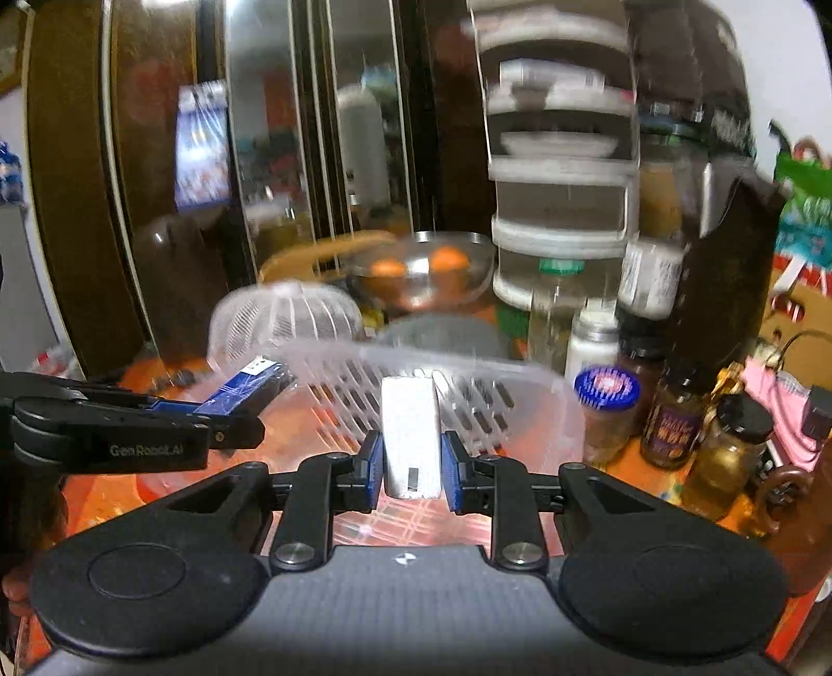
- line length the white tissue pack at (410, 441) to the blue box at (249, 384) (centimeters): 13.6
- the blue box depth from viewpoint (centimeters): 21.8
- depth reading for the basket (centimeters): 27.2
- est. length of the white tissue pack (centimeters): 4.1
